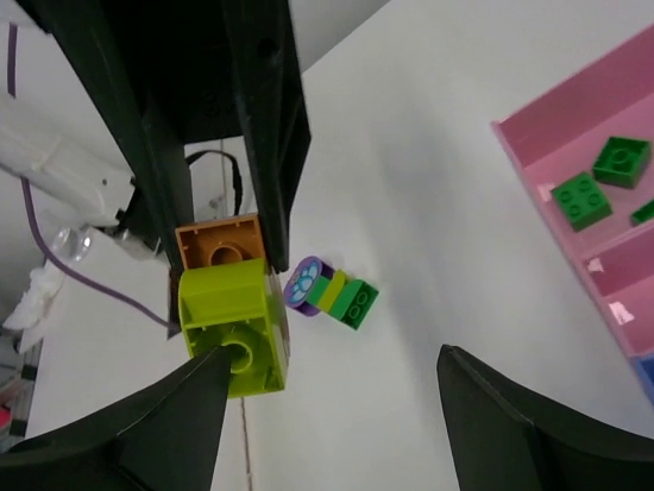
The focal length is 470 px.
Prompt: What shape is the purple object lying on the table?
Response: It is round, like a short cylinder.

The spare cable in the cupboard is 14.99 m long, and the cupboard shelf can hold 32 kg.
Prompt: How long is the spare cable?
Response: 14.99 m.

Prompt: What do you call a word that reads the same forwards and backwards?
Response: It is called a palindrome.

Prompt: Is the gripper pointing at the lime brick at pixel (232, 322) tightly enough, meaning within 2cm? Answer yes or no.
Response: No.

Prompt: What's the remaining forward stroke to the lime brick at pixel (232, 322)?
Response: Roughly 2.4cm.

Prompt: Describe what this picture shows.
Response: A dark gripper holds a stack of toy bricks above a white table, with more bricks lying on the table and in a pink tray to the right.

